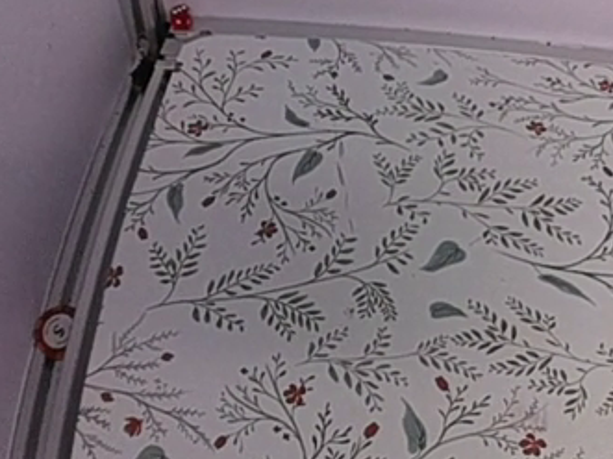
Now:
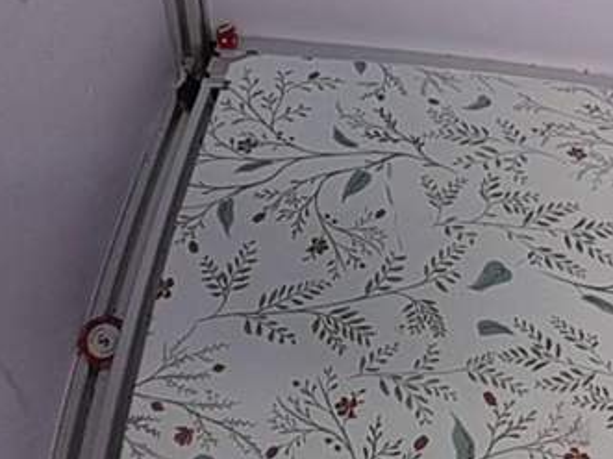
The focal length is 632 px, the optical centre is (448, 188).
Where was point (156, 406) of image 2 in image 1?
[106, 397]
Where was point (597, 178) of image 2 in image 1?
[557, 153]
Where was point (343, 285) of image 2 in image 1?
[292, 269]
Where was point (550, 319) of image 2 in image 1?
[506, 300]
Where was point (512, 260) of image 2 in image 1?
[466, 239]
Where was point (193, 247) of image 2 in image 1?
[142, 233]
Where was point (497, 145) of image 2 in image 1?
[453, 120]
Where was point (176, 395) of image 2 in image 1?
[126, 385]
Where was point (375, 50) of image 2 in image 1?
[329, 27]
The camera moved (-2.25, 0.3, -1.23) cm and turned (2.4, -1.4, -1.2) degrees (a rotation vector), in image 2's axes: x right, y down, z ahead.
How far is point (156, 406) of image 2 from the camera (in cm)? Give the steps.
Match in image 1: (106, 397)
Lens distortion: too large to triangulate
Depth ≈ 32.7 cm
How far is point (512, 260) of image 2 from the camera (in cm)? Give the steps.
Match in image 1: (466, 239)
Lens distortion: small
Without the rotation = (466, 239) rotated by (-2.4, 1.4, 1.2) degrees = (480, 266)
Disparity in x = 480 − 512 = -32 px
Pixels from centre = 480 − 448 = 32 px
Depth = (focal length × move right − pixels from centre × move ahead) / disparity = (632 × (-2.25) − 32 × (-1.23)) / (-32) = (-1422 − (-39.36)) / (-32) = -1382.64 / (-32) = 43.2 cm
